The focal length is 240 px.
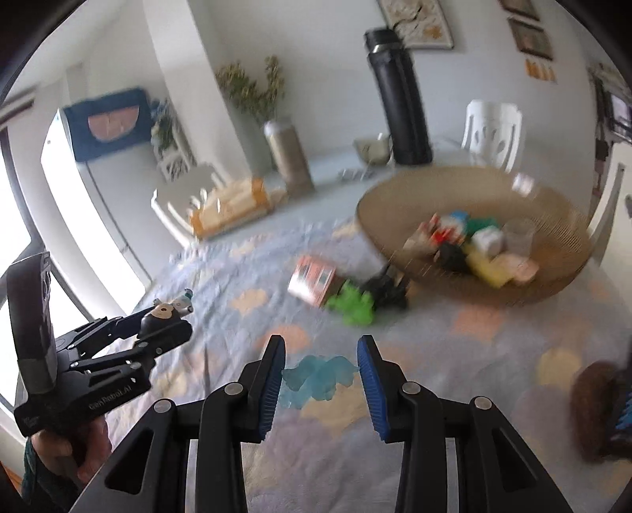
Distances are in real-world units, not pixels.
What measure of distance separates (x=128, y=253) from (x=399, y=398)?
1189 mm

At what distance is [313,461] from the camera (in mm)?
136

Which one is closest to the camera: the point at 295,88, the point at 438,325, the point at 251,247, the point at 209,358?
the point at 438,325

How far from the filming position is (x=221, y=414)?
0.062 meters

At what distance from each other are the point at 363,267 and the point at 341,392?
15.6 cm

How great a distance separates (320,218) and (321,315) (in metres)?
0.234

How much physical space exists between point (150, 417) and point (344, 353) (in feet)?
0.549

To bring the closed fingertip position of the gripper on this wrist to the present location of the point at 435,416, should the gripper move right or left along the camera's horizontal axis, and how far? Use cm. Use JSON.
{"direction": "right", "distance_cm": 3.5}

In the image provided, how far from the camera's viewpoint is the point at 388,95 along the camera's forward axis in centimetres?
43.8

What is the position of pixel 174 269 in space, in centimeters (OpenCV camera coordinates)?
(-30.6, -2.2, 45.3)

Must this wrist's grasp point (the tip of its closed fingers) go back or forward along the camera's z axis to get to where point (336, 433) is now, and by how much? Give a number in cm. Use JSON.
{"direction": "forward", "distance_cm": 2.1}

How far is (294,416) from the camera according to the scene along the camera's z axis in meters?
0.168

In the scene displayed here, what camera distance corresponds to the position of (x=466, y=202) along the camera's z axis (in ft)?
0.962

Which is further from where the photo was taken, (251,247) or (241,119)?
(241,119)

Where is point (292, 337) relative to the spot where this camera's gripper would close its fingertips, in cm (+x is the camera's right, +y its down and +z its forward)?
(-2.7, 2.0, 10.5)

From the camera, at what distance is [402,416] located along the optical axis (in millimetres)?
68

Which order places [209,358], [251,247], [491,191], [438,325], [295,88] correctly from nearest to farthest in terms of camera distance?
[438,325], [209,358], [491,191], [251,247], [295,88]

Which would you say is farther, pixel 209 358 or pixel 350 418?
pixel 209 358

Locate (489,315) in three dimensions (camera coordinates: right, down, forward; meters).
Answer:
(0.155, 0.032, 0.180)

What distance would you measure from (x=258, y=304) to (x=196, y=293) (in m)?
0.134

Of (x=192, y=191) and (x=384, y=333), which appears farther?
(x=192, y=191)

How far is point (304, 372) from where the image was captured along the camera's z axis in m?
0.122

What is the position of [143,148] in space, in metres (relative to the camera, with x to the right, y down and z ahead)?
(-0.874, -0.660, 0.845)

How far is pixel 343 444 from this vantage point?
0.141 metres

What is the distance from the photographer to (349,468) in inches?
4.96

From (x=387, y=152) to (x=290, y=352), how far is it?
57.4 centimetres

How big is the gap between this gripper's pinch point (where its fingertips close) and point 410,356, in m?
0.094
